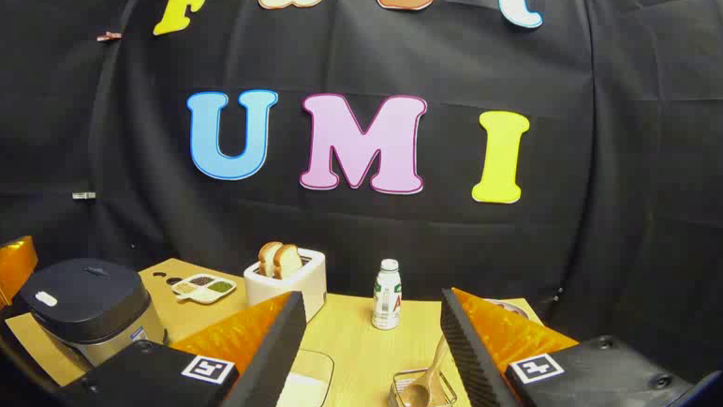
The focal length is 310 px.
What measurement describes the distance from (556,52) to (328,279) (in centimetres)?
119.1

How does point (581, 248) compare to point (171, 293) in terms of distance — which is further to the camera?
point (581, 248)

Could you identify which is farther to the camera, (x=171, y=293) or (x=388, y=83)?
(x=388, y=83)

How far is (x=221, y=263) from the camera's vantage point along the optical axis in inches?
36.19

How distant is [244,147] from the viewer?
0.858 metres

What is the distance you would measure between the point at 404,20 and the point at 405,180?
0.592 meters

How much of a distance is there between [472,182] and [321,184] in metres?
0.449

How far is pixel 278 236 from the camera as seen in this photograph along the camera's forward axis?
0.903m

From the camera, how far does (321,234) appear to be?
0.895 meters

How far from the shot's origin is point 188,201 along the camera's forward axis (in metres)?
0.886

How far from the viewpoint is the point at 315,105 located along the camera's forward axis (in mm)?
836

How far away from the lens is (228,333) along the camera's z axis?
106mm

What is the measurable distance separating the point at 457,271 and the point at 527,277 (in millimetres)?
267

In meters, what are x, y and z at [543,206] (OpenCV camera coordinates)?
(0.591, 0.033, 0.854)

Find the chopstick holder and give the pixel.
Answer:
(420, 404)

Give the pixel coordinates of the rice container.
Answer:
(304,389)

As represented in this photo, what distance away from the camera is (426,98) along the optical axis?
826 millimetres

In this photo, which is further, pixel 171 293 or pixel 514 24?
pixel 514 24

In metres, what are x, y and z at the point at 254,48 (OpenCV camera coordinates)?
(-0.361, -0.553, 0.807)
